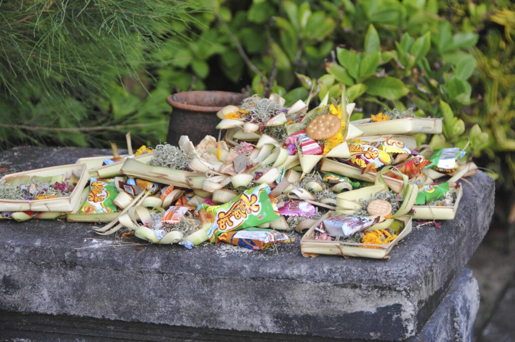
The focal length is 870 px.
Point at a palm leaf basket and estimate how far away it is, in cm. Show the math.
Location: (349, 247)
Edge pixels: (300, 246), (410, 231)
Span in the image = sqrt((410 - 300)**2 + (246 - 231)**2) = 111 px
Physical span ~ 14.4 cm
Depth = focal length * physical span / span in the image = 870 * 14.4 / 111 = 112.9 cm
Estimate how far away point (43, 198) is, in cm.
125.0
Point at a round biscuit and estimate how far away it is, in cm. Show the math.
Location: (323, 126)
Edge pixels: (306, 133), (339, 120)
Span in the image = sqrt((339 - 306)**2 + (133 - 120)**2) = 35 px
Physical span ~ 5.2 cm
Depth = focal length * physical span / span in the image = 870 * 5.2 / 35 = 129.3 cm
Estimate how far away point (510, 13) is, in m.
1.82
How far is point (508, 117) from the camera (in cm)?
183.4
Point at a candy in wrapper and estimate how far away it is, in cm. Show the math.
Location: (239, 212)
Edge pixels: (201, 224), (274, 200)
Span in the image = sqrt((274 - 201)**2 + (224 - 200)**2) = 77 px
Physical span ~ 10.5 cm
Depth = focal length * physical span / span in the image = 870 * 10.5 / 77 = 118.6 cm
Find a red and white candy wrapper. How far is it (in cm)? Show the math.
Location: (347, 225)
Edge pixels: (323, 228), (378, 221)
Span in the image = sqrt((378 - 323)**2 + (228 - 221)**2) = 55 px
Physical span ~ 7.3 cm
Depth = focal length * physical span / span in the image = 870 * 7.3 / 55 = 115.5 cm
